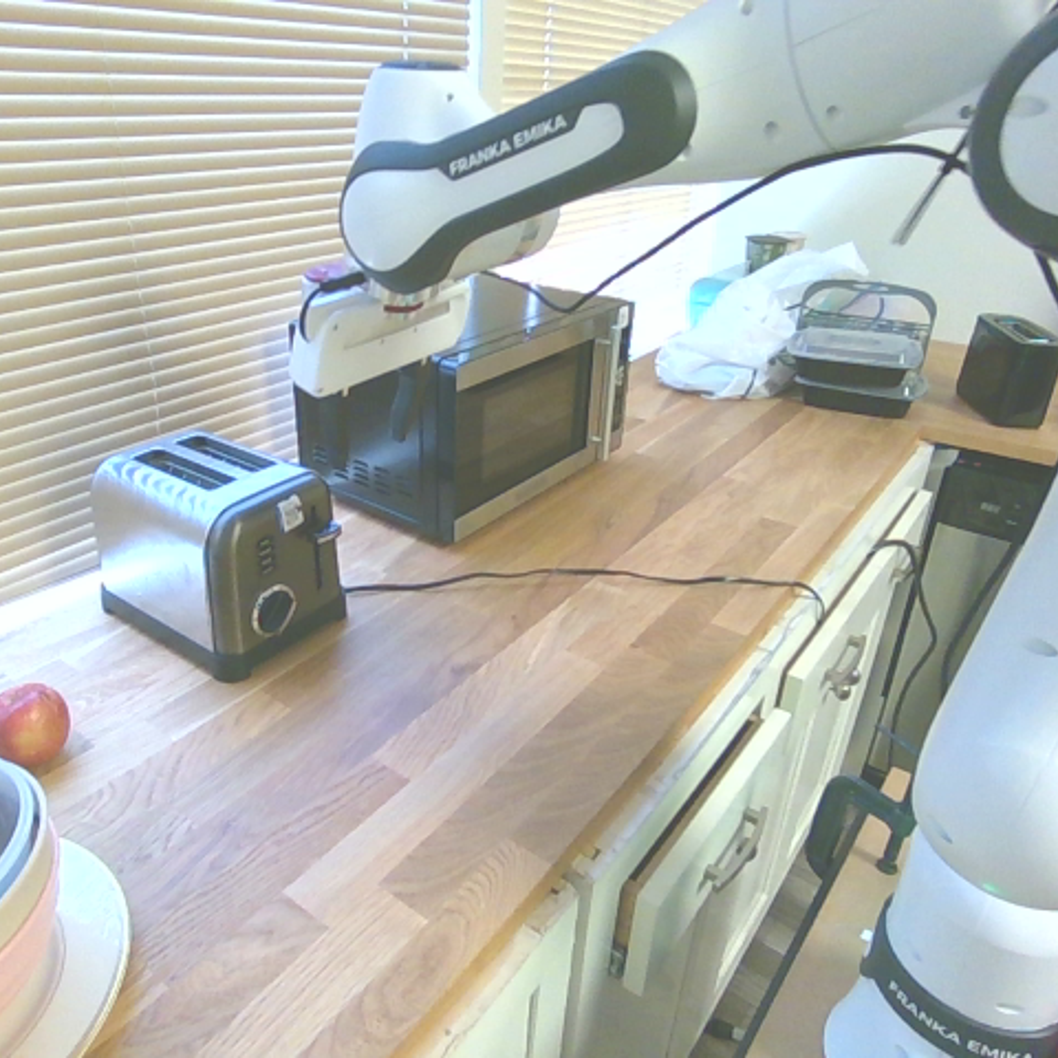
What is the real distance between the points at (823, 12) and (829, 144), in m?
0.069
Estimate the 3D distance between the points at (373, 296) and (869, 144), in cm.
38.6
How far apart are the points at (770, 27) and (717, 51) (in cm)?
2.7
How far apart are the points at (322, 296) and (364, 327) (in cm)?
5.4
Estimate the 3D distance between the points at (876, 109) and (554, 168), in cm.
16.7
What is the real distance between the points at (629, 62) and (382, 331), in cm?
34.2
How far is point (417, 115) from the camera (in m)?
0.659
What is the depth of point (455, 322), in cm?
85.2
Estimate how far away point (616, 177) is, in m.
0.506
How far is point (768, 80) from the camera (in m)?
0.465
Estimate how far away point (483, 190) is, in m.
0.546
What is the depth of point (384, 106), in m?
0.662
